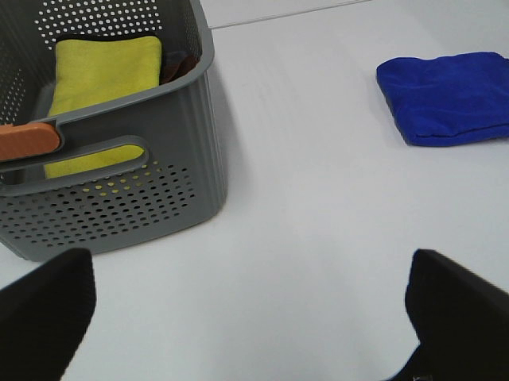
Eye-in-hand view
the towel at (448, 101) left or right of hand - Right
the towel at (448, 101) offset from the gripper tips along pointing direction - 364 mm
